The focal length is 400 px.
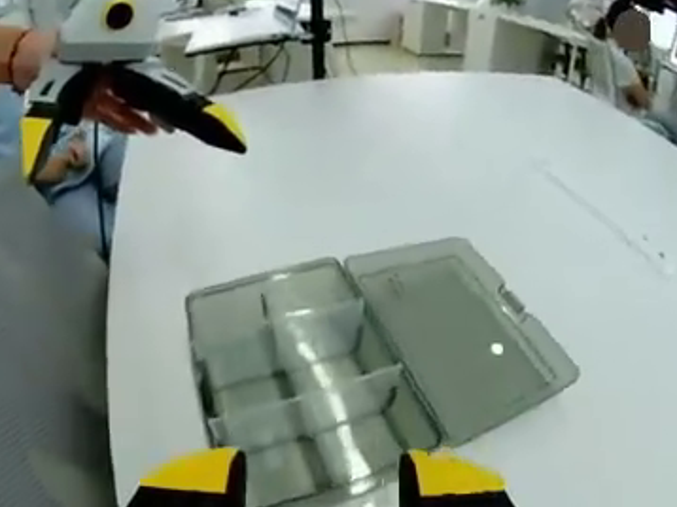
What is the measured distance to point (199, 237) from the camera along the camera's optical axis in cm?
39.4

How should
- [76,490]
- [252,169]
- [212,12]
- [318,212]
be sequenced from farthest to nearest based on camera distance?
[212,12] → [252,169] → [318,212] → [76,490]

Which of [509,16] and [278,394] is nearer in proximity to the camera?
[278,394]

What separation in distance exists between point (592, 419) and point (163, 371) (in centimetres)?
32.3

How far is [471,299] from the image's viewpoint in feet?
0.97

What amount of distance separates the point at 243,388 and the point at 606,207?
50.5cm

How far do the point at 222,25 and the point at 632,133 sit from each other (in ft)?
3.64

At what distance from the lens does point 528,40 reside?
3320 mm

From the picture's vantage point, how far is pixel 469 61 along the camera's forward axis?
3.65 m

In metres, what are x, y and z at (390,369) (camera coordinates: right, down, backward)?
(0.030, 0.065, -0.217)

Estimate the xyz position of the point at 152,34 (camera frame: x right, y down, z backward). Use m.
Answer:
(-0.133, -0.162, -0.238)

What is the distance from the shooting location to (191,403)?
0.821 ft

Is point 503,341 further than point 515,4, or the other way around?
point 515,4

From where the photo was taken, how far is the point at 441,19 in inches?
160.09

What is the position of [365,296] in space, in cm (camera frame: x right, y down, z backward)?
(2.0, 3.1, -29.0)

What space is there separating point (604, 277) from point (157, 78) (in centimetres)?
44.9

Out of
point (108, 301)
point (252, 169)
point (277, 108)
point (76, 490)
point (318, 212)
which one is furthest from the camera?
point (277, 108)

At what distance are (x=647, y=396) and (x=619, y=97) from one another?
6.700 ft

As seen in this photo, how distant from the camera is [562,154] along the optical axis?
582mm

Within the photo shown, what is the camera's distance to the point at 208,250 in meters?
0.38

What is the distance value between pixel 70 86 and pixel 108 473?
0.28 meters

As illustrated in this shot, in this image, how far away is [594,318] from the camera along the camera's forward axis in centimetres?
31.0

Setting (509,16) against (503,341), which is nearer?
(503,341)
